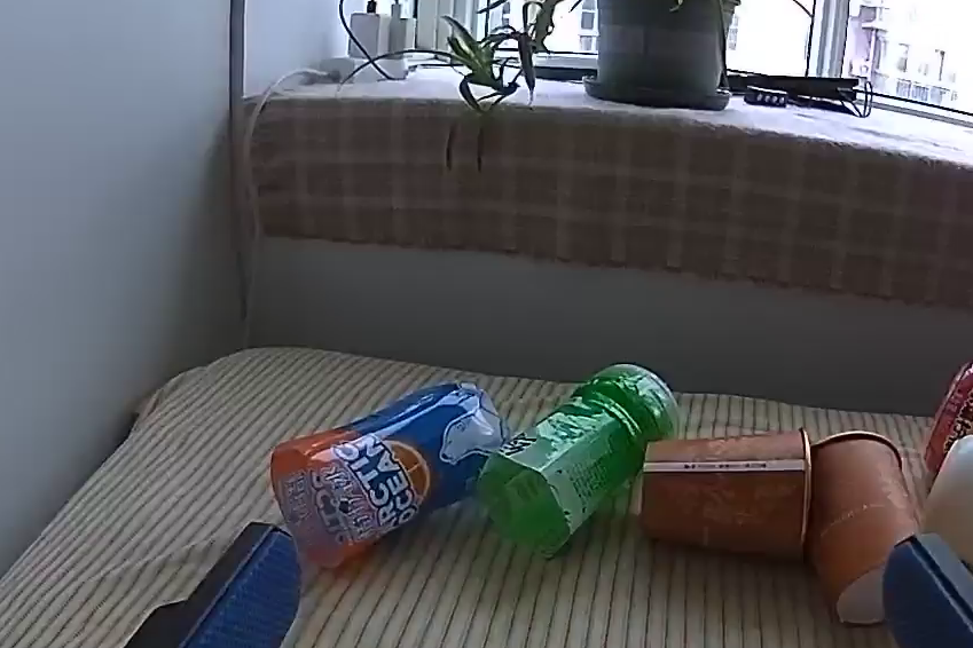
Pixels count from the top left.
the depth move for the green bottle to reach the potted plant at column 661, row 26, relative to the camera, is farther
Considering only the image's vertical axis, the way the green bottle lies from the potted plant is down.
